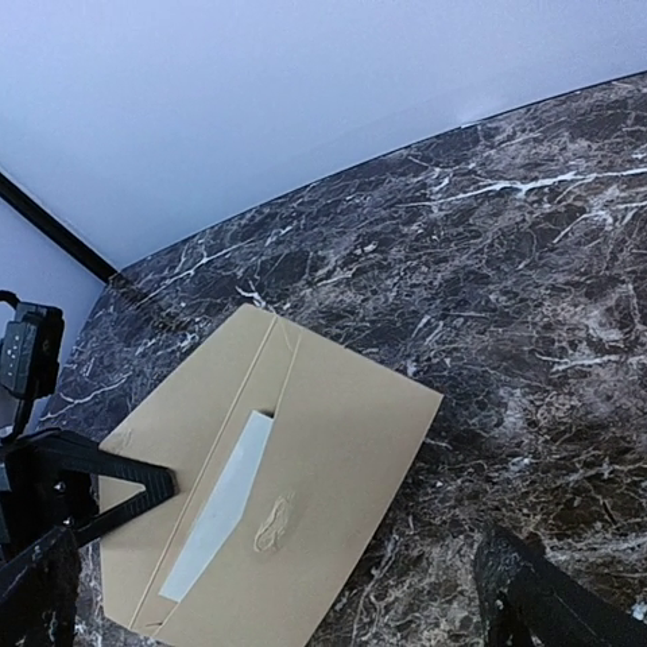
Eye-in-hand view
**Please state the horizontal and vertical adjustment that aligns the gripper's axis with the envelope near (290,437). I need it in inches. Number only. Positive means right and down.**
[0.3, 2.8]

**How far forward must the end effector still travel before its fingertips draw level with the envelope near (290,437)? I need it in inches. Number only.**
5.2

